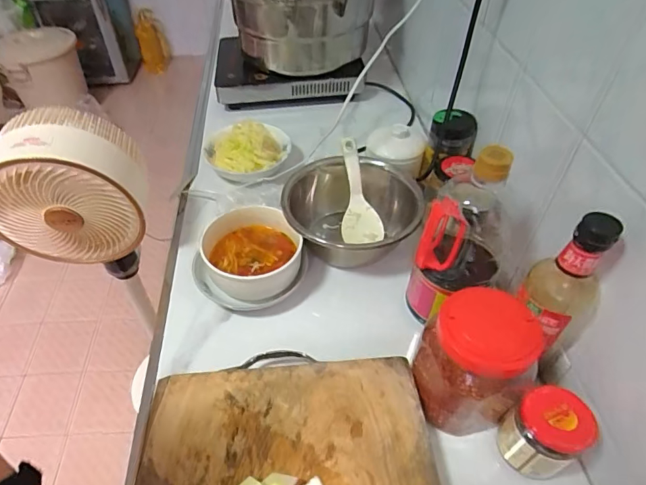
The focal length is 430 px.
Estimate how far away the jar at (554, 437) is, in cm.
45.3
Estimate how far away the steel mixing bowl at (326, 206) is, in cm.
69.7
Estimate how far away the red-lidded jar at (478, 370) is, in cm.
47.5
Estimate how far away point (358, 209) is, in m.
0.700
